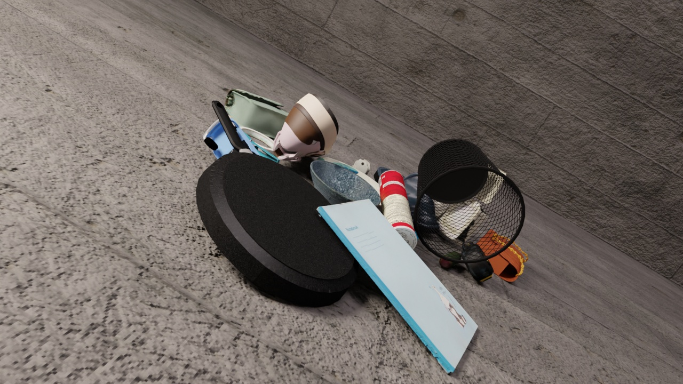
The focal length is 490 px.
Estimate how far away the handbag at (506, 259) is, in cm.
110.5
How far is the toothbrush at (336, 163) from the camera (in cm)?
96.3
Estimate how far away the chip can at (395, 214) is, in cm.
87.3
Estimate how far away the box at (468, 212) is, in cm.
107.4
